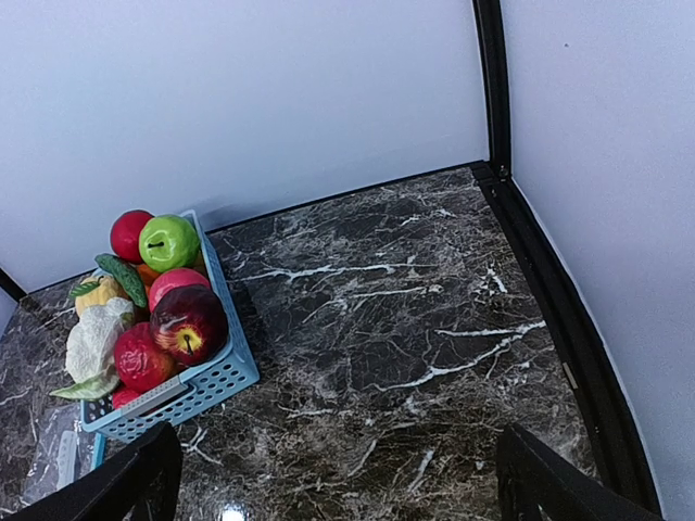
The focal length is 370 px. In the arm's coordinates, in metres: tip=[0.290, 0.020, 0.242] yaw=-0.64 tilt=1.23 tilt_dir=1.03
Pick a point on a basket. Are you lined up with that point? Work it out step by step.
Basket: at (206, 384)
Where the gripper would land, going straight down: (419, 514)
Gap right in the picture ≈ -0.199 m
Gap up in the picture ≈ 0.128 m
Picture right, in the arm's axes = (cos(yaw), sin(yaw)) = (cos(-0.64), sin(-0.64)) = (0.802, -0.597)
Picture up, in the arm's axes = (-sin(yaw), cos(yaw)) = (0.597, 0.802)
Move = gap right · picture right + gap up · picture up = -0.199 · (0.802, -0.597) + 0.128 · (0.597, 0.802) = (-0.083, 0.221) m
Goal = tip + move = (0.290, 0.020) + (-0.083, 0.221) = (0.207, 0.241) m
Distance to move = √((-0.083)² + 0.221²) = 0.236 m
Lined up (within 0.02 m)? 0.236 ≥ 0.02, so no
